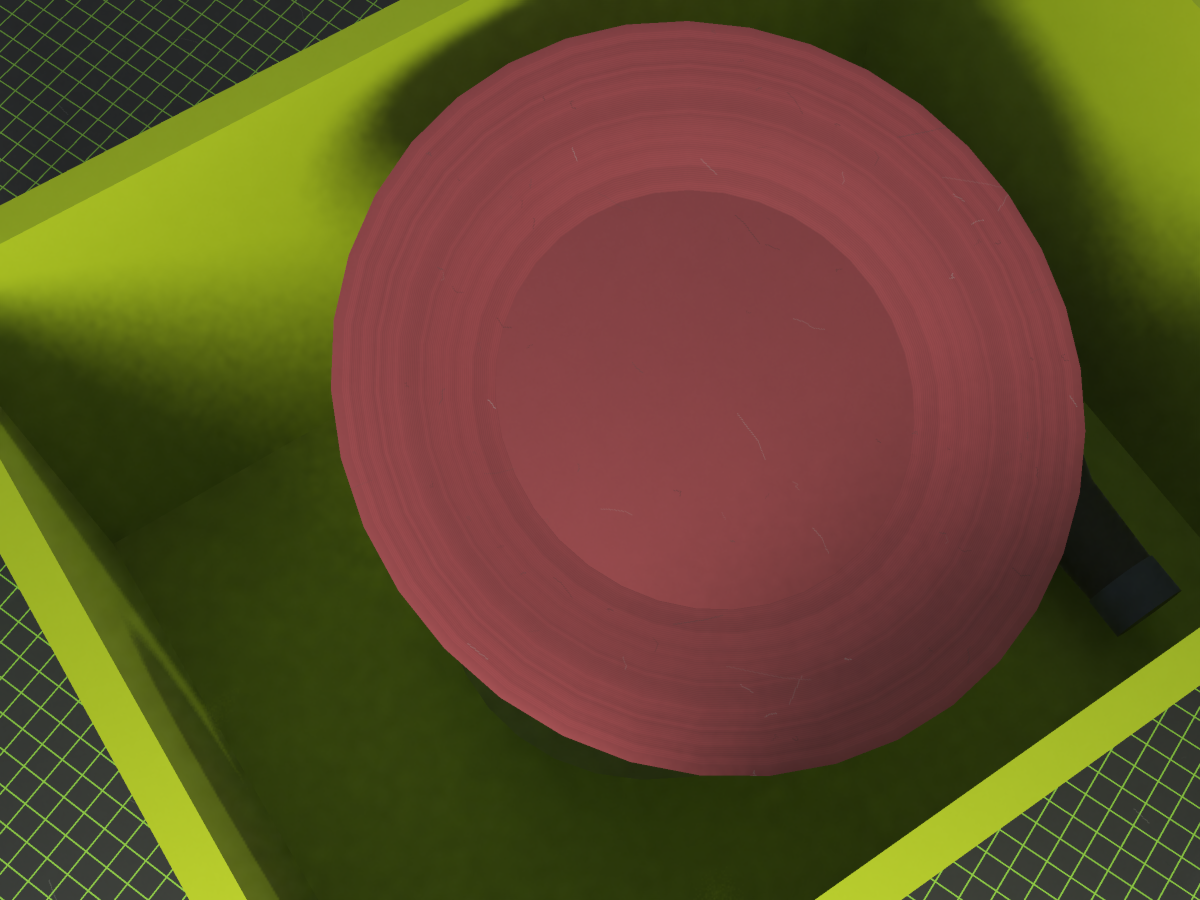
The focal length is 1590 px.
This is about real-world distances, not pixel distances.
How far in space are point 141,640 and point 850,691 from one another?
0.23 m

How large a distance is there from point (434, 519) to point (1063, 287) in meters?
0.32

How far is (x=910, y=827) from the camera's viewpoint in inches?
24.04

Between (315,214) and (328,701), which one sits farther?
(328,701)

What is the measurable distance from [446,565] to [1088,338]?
0.33 meters

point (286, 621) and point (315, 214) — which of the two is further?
point (286, 621)

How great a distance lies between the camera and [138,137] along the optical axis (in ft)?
1.54

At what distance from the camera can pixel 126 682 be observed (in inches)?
16.17

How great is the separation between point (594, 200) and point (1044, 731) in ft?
0.95

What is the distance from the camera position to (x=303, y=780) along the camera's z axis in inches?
24.19

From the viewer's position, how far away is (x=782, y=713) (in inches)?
18.13

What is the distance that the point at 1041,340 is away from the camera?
1.654 feet

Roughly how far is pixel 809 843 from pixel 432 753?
0.15 meters

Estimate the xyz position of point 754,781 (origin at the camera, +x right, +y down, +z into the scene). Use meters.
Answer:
(0.060, 0.129, 0.617)

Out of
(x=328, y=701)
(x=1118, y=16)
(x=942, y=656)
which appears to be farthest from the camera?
(x=328, y=701)

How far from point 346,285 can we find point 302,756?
23.6cm

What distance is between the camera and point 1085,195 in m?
0.60

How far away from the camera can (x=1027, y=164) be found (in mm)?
623

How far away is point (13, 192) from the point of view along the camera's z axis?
0.72 metres

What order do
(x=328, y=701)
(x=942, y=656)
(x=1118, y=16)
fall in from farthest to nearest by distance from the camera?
(x=328, y=701) → (x=1118, y=16) → (x=942, y=656)

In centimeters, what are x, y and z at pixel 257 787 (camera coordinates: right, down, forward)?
(-13.2, 13.0, 61.3)

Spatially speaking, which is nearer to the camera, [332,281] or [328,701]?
[332,281]

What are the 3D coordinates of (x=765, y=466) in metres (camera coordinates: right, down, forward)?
(0.051, 0.005, 0.490)
